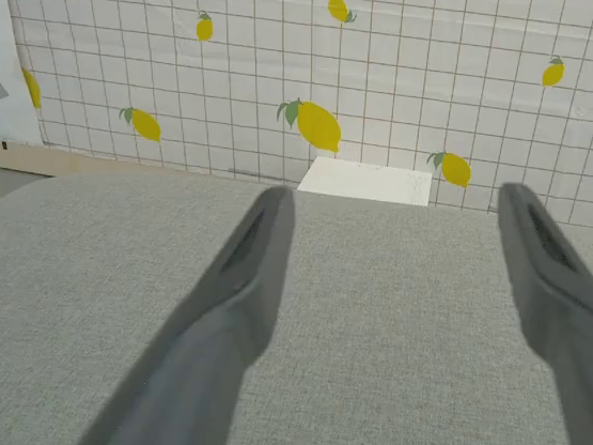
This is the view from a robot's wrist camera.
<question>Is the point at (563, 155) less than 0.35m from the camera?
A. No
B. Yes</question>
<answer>A</answer>
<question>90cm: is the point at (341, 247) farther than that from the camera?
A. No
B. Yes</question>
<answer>A</answer>
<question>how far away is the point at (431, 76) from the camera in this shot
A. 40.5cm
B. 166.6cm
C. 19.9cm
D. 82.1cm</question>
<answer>D</answer>
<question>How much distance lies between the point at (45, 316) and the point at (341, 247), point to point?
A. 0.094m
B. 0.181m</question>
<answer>B</answer>
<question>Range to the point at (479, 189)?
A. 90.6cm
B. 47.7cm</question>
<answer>A</answer>
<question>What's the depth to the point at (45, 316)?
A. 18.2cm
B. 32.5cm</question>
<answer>B</answer>
